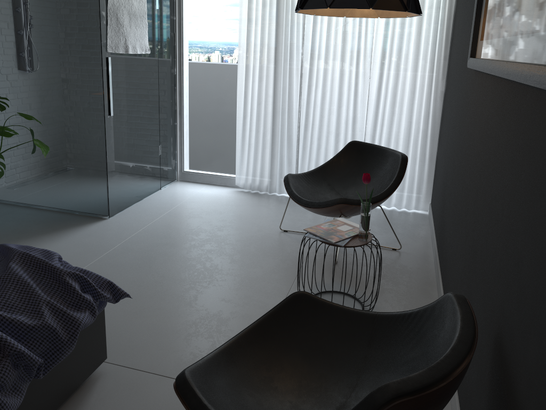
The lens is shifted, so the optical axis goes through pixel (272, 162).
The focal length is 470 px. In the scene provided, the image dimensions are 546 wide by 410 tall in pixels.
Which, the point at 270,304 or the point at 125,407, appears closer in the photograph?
the point at 125,407

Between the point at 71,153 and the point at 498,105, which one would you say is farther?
the point at 71,153

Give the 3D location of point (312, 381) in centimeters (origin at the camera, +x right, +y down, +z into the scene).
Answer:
(14, 75, 162)

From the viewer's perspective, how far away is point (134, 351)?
2.19 metres

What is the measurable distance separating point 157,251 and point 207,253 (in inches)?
13.5

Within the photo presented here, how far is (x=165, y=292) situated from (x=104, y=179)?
54.5 inches

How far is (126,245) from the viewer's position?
3311mm

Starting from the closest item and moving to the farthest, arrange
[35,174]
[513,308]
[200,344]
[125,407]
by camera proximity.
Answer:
[513,308] → [125,407] → [200,344] → [35,174]

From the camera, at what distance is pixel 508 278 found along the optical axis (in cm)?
128

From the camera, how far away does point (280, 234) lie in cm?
363

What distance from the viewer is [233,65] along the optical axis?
14.9ft

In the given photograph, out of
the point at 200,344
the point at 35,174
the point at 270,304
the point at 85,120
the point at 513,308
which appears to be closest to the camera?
the point at 513,308

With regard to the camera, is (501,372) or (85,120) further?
(85,120)

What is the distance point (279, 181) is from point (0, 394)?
3.32 m

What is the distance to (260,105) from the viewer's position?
4.41 m

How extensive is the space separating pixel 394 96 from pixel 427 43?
50cm

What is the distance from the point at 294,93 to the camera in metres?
4.33

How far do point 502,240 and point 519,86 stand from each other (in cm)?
46

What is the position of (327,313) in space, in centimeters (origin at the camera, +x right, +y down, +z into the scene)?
(21, 58, 181)

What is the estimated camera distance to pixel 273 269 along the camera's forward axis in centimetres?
305

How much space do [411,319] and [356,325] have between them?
227 millimetres

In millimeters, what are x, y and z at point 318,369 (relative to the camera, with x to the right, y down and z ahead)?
(162, 730, 1669)

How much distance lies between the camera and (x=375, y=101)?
415 cm
